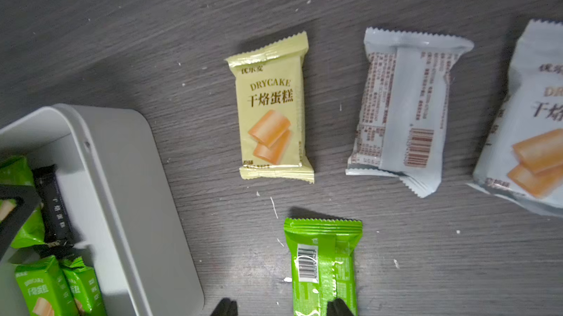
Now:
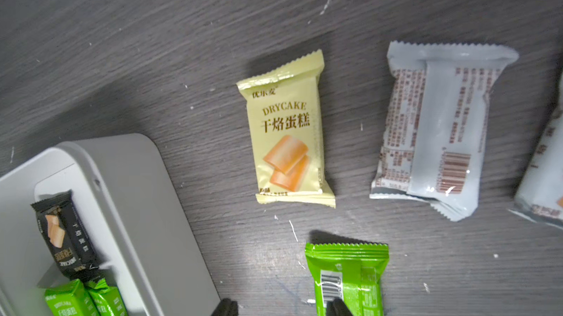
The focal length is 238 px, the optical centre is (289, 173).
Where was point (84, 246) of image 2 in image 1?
[62, 222]
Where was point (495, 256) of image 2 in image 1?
[458, 232]
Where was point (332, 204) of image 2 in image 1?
[311, 180]
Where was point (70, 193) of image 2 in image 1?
[53, 167]
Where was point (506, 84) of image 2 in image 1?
[466, 72]
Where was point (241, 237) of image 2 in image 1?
[223, 214]
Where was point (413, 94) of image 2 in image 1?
[385, 74]
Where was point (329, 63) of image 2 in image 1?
[313, 47]
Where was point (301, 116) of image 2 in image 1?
[286, 92]
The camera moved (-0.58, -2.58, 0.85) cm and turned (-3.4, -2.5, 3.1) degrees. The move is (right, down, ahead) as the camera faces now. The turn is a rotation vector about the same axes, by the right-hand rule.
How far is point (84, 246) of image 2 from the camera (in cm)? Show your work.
Match in image 1: (62, 222)
Lens distortion: small
With the camera's turn undone = (62, 222) rotated by (3.4, 2.5, -3.1) degrees = (86, 217)
Shift in y = 217 - 246 = -29 px
Pixels from centre = 217 - 173 = 44 px
Depth = (focal length · move down - pixels from centre · move ahead) / shift = (238 · (-2.58) - 44 · 0.85) / (-29) = (-614.04 - 37.4) / (-29) = -651.44 / (-29) = 22.5 cm
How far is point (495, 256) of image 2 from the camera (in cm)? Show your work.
Match in image 1: (458, 232)
Lens distortion: small
With the camera's turn undone = (458, 232) rotated by (3.4, 2.5, -3.1) degrees = (475, 209)
Shift in y = 209 - 256 = -47 px
Pixels from centre = 209 - 173 = 36 px
Depth = (focal length · move down - pixels from centre · move ahead) / shift = (238 · (-2.58) - 36 · 0.85) / (-47) = (-614.04 - 30.6) / (-47) = -644.64 / (-47) = 13.7 cm
